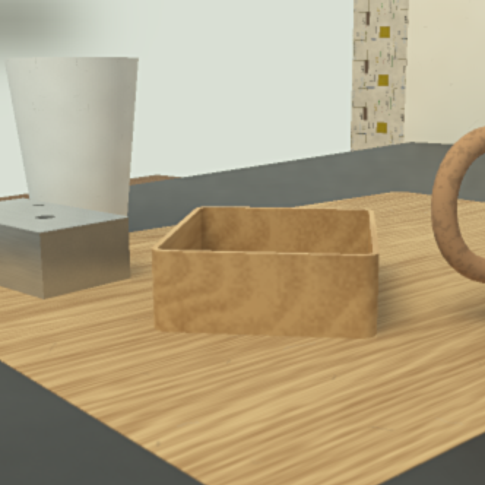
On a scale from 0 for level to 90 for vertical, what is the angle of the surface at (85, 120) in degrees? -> 84 deg
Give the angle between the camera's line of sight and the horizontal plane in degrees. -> 12 deg
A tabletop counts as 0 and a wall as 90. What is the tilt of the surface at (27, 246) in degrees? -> 90 deg
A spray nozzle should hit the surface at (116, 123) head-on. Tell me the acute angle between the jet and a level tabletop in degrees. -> 6 deg
